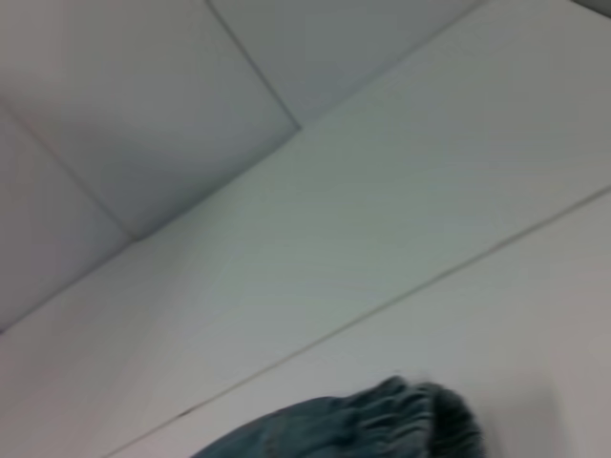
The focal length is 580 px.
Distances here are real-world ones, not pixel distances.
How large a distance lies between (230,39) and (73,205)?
432mm

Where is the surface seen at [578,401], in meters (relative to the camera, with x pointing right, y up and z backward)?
(0.132, -0.084, -0.287)

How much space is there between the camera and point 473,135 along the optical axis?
0.583 meters

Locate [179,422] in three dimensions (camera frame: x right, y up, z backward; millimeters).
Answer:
(-114, -166, -506)

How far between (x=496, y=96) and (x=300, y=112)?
1.373ft

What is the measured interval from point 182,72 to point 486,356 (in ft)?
2.461

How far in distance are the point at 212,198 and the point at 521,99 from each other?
0.587 metres

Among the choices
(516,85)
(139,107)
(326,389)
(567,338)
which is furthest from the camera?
(139,107)

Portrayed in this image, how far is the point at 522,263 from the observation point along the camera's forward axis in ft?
1.278

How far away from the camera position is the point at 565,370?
1.001ft

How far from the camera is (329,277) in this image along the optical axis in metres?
0.540

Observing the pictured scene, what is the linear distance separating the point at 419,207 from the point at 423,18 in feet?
1.581

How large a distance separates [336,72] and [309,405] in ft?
2.221

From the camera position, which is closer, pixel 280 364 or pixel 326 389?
pixel 326 389

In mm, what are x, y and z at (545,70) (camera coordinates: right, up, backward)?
(239, 165, -596)

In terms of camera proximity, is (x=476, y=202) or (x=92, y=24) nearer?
(x=476, y=202)

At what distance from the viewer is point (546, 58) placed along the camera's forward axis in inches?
24.25

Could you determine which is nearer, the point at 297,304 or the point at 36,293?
the point at 297,304

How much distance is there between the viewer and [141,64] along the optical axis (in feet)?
3.076

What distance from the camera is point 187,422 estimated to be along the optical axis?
1.635ft

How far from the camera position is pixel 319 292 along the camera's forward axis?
1.739 feet

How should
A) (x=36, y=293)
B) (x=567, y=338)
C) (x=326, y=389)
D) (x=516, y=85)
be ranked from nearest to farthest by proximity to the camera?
(x=567, y=338), (x=326, y=389), (x=516, y=85), (x=36, y=293)

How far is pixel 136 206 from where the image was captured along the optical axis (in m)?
1.070
